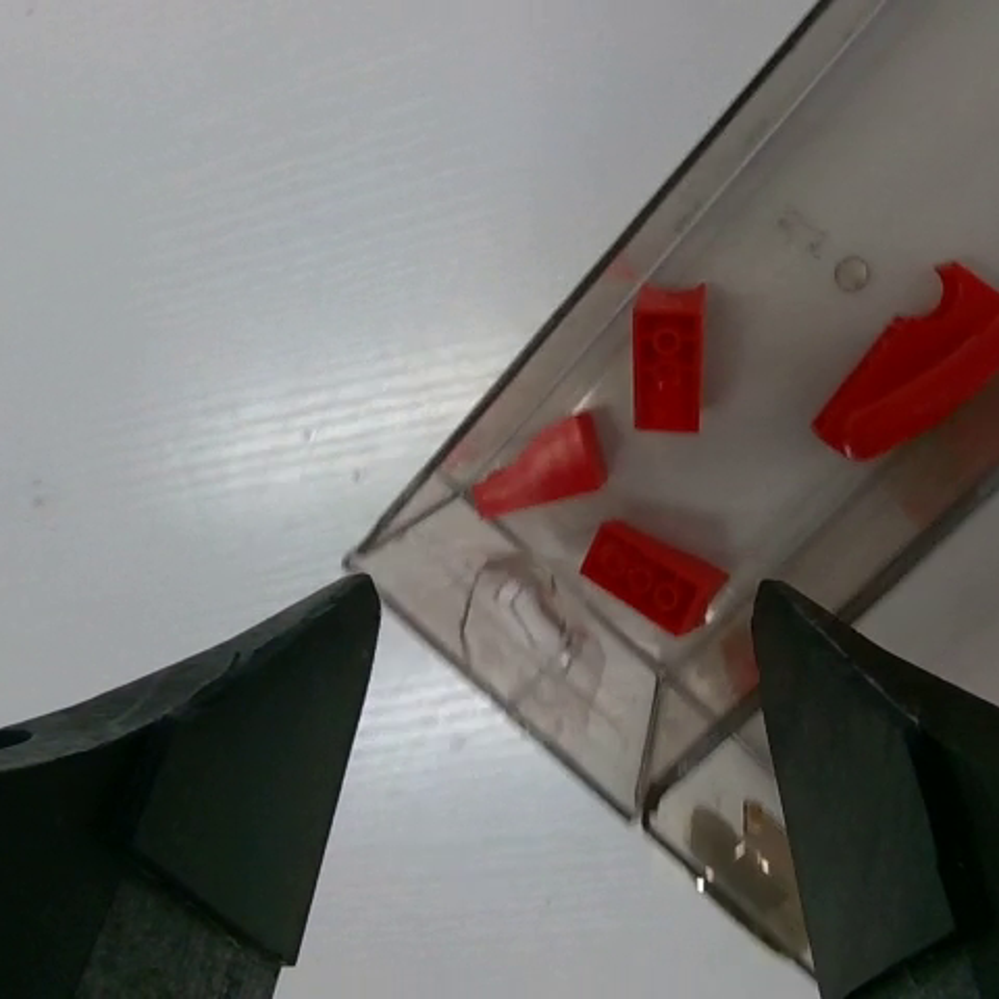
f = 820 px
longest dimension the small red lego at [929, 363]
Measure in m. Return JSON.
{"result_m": 0.048}
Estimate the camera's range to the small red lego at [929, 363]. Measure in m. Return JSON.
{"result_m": 0.174}
